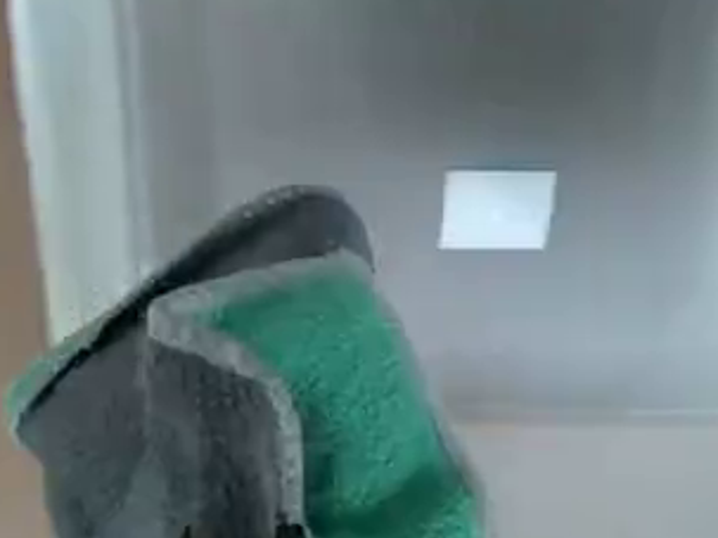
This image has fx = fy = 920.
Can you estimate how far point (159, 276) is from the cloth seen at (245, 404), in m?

about 0.058 metres

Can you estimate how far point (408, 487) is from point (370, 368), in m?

about 0.023 metres

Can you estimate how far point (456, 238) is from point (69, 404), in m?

about 0.253 metres

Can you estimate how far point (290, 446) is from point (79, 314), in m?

about 0.184 metres

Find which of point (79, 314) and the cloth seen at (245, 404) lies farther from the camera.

point (79, 314)

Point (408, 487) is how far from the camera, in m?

about 0.167 metres

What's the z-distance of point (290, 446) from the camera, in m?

about 0.136 metres

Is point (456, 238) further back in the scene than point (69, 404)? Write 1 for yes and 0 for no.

1

